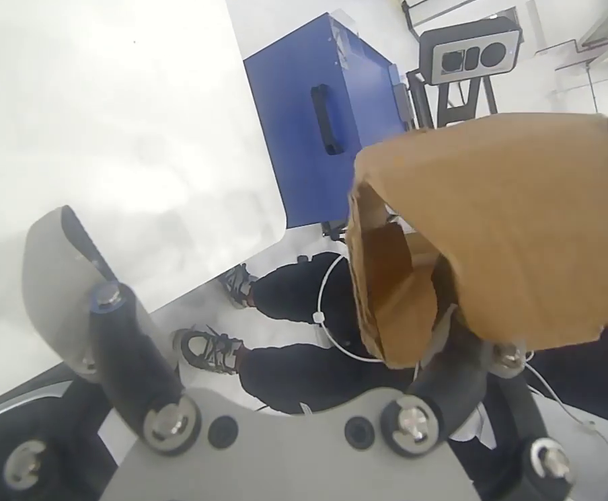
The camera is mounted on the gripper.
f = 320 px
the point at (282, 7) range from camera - 80.0 in
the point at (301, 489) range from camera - 2.1 in
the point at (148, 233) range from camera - 15.3 in
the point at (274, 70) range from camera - 25.1 in
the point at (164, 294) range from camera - 15.8 in
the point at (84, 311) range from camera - 3.1 in
